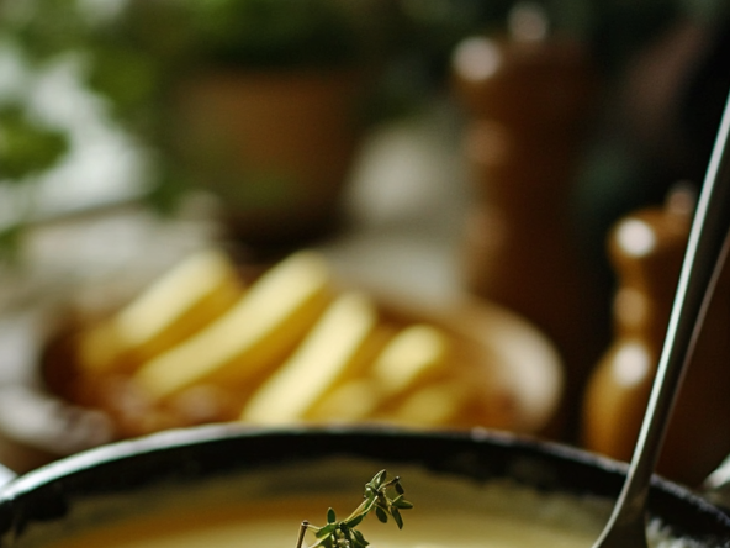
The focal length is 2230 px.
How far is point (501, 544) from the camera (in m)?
0.630
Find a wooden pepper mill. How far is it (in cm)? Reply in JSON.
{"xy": [528, 183], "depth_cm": 94.0}
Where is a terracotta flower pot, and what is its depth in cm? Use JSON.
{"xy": [271, 148], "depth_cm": 121.9}
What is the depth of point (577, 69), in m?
0.903
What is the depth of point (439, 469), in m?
0.645
